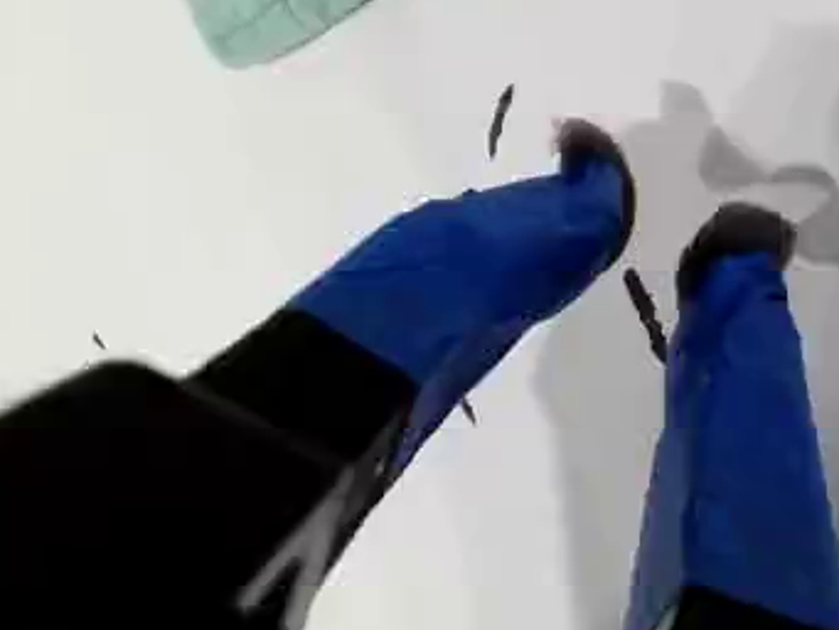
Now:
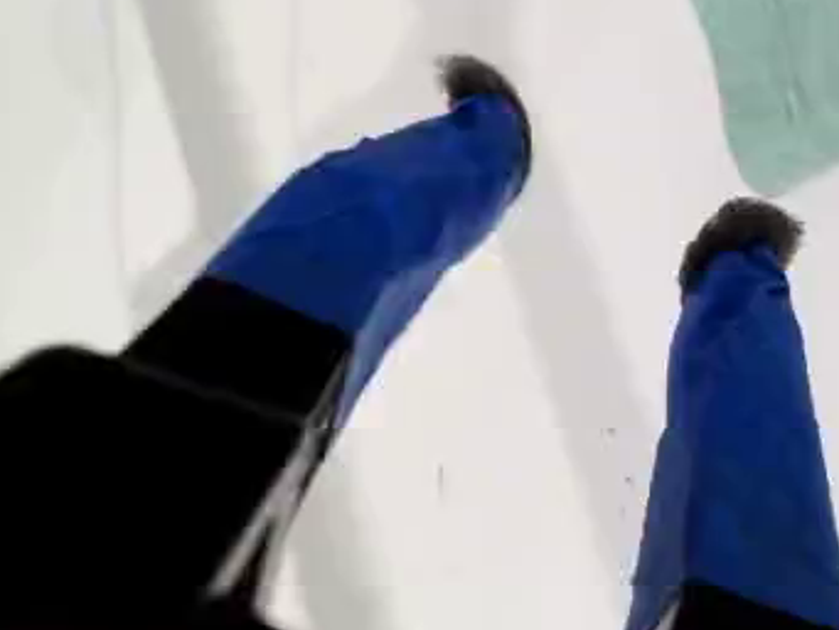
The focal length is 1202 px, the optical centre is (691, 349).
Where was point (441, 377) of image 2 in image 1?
out of view
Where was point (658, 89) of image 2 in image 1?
out of view
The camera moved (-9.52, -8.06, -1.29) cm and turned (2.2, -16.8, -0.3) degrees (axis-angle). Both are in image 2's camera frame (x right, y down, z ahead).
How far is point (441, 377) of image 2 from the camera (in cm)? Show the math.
Match in image 1: out of view, so can't triangulate
Depth ≈ 42.0 cm
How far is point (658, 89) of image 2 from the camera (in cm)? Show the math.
Match in image 1: out of view, so can't triangulate
Depth ≈ 33.5 cm
